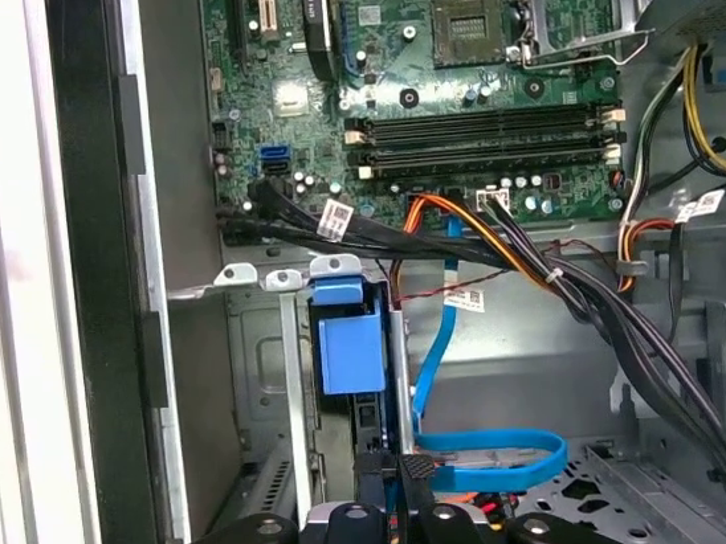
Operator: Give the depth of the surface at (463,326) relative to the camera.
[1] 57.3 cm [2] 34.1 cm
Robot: [2] 34.1 cm
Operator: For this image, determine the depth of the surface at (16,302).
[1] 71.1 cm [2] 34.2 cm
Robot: [2] 34.2 cm
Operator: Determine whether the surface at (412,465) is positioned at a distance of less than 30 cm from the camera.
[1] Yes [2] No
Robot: [1] Yes
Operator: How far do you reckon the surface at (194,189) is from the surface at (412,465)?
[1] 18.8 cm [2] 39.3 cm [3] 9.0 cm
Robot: [1] 18.8 cm
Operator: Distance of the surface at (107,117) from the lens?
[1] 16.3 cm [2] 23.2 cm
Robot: [1] 16.3 cm
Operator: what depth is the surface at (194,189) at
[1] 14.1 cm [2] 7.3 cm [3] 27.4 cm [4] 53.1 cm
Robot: [3] 27.4 cm
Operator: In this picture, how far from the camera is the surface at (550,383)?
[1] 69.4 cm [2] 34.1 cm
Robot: [2] 34.1 cm
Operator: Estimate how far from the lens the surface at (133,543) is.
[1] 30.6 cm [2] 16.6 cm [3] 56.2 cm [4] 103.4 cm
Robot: [2] 16.6 cm
